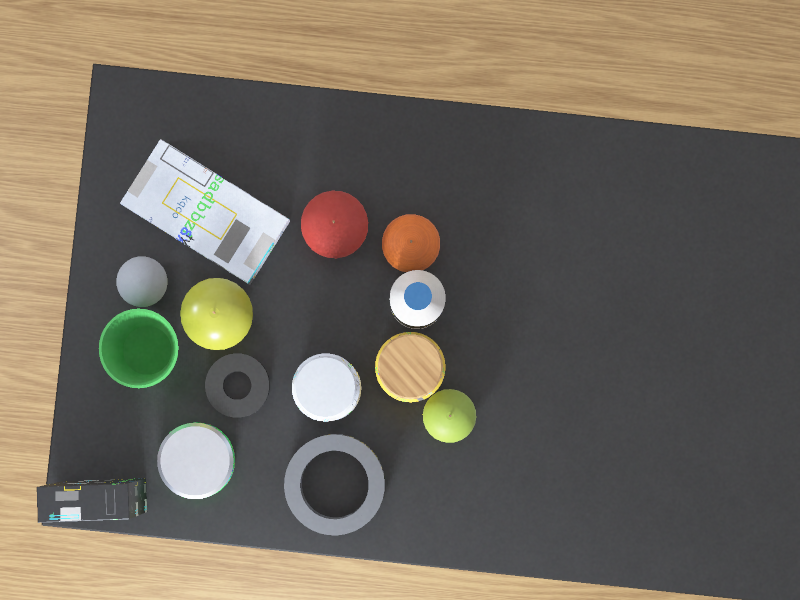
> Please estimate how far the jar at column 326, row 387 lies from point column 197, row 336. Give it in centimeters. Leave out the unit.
17
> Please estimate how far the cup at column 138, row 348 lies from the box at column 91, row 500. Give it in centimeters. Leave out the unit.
24
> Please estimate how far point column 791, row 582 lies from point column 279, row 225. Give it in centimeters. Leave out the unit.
70
